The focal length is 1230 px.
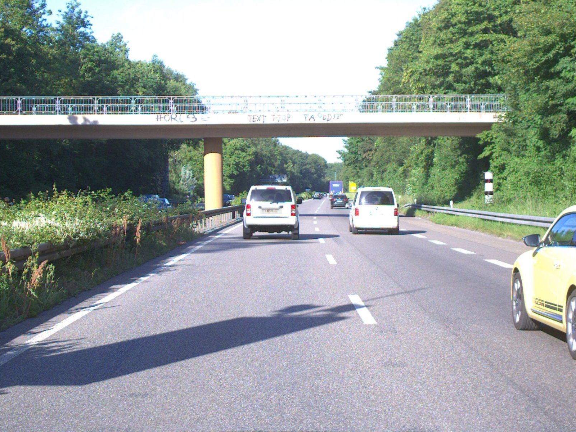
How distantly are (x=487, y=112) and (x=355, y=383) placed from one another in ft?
200

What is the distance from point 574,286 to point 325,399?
12.4 feet

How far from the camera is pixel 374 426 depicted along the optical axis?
8195 mm

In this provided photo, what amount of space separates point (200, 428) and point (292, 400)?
123cm

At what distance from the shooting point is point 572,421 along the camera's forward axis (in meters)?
8.36

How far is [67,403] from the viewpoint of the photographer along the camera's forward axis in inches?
349

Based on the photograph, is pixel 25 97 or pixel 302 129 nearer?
pixel 302 129

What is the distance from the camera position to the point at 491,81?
3055 inches

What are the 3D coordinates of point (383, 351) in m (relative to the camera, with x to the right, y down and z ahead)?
(0.92, 1.28, 11.80)

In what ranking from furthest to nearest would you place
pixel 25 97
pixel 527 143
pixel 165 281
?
pixel 25 97
pixel 527 143
pixel 165 281

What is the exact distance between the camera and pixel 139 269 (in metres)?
23.4

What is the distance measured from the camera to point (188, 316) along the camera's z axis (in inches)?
585

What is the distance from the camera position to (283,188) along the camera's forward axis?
39130 mm

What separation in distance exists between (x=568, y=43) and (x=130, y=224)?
25903mm

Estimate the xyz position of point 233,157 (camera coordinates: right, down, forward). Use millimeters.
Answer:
(-3244, -3464, 72846)

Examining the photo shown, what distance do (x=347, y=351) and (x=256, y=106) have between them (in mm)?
58399

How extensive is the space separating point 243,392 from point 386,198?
35721 mm

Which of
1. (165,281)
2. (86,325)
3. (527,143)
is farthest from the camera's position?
(527,143)

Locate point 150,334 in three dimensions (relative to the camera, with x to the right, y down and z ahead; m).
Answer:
(-1.46, 1.25, 13.10)

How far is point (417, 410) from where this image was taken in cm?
860

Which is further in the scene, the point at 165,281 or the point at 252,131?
the point at 252,131

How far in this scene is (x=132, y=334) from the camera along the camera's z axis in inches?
513

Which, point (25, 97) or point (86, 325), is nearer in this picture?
point (86, 325)
